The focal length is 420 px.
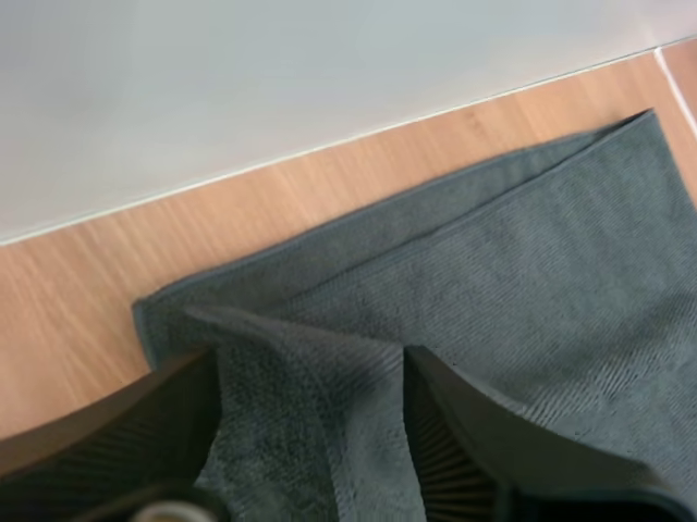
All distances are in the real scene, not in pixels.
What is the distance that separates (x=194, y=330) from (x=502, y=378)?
0.480 ft

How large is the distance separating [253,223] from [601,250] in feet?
0.75

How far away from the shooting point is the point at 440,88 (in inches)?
7.54

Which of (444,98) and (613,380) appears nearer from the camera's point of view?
(444,98)

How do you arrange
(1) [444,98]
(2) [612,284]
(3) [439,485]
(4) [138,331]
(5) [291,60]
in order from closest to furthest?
(3) [439,485] < (5) [291,60] < (4) [138,331] < (1) [444,98] < (2) [612,284]

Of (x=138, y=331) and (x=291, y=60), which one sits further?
(x=138, y=331)

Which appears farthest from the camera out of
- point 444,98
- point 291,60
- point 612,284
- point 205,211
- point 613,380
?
point 612,284

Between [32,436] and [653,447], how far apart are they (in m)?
0.31

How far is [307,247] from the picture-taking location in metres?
0.17

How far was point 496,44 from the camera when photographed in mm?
169

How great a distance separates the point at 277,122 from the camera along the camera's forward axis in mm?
143

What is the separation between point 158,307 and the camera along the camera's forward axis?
144 mm

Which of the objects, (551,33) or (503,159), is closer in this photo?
(551,33)

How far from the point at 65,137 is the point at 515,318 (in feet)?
0.67

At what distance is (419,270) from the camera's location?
19.4 cm

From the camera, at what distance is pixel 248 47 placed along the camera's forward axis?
0.10 m

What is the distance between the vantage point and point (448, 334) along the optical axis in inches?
7.63

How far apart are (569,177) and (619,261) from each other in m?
0.07

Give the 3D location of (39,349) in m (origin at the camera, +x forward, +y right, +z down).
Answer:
(0.129, -0.097, 0.028)

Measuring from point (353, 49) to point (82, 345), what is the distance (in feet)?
0.41

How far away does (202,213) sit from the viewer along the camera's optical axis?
0.16 metres

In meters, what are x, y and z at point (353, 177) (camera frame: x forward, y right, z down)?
(0.198, -0.001, -0.038)

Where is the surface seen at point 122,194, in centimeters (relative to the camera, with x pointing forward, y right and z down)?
(14.0, -7.8, -2.1)
